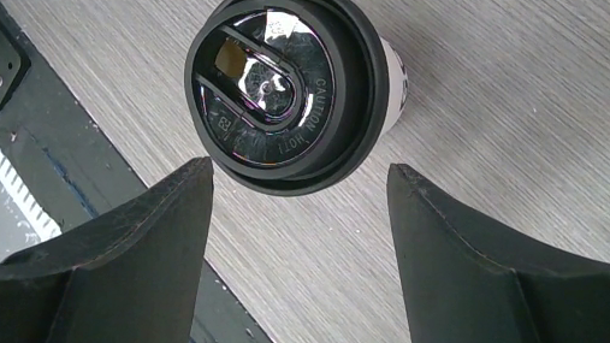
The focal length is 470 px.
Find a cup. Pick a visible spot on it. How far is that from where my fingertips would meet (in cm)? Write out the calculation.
Where the fingertips would meet: pixel (297, 173), depth ≈ 14.9 cm
Cup: pixel (295, 86), depth ≈ 17.4 cm
Ahead = object depth − fingertip depth = 17.4 − 14.9 = 2.5 cm
Right of the fingertips ≈ -0.1 cm
Down from the fingertips ≈ -2.9 cm
Distance = √(ahead² + right² + down²) = √(2.5² + (-0.1)² + (-2.9)²) = 3.8 cm
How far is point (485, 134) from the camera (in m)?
0.263
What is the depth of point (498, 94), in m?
0.259
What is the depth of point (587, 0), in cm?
23.8
